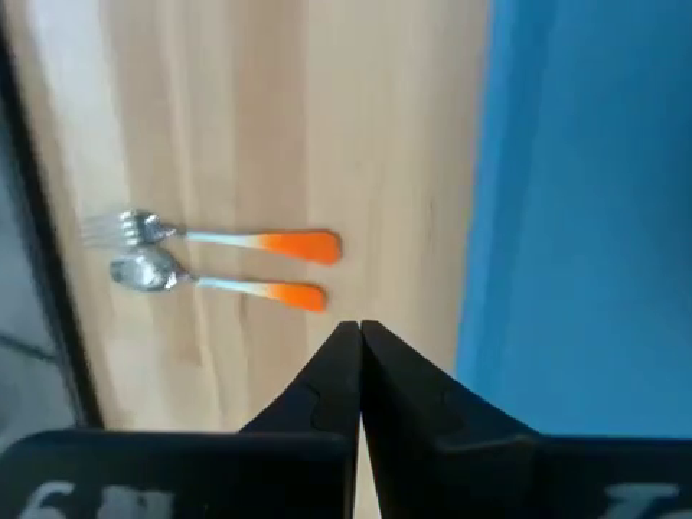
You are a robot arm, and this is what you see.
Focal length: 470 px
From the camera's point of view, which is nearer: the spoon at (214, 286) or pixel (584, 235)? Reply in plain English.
Looking at the spoon at (214, 286) and pixel (584, 235), the camera sits closer to pixel (584, 235).
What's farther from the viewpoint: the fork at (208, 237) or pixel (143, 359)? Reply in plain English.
Of the fork at (208, 237) and pixel (143, 359), the one with the larger depth is pixel (143, 359).
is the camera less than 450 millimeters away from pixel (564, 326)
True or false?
True
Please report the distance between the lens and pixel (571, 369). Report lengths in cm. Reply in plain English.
Along the camera's viewing axis, pixel (571, 369) is 23.7 centimeters out.
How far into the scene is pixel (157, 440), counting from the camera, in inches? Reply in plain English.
The estimated depth of pixel (157, 440) from the camera is 1.4 inches.
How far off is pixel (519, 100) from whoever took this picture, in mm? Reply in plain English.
Looking through the camera, pixel (519, 100) is about 204 millimeters away.
